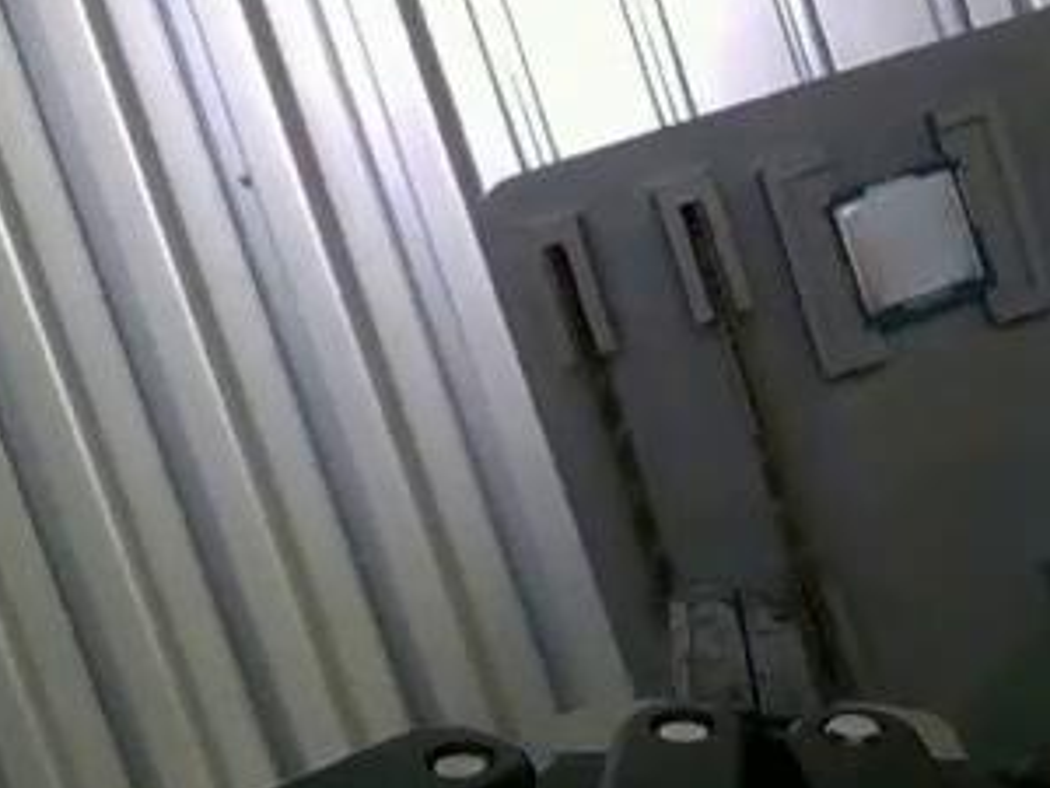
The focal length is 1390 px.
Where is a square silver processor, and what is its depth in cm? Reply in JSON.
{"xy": [908, 239], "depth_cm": 35.7}
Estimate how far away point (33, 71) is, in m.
0.370
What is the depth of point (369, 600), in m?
0.379
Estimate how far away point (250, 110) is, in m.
0.369
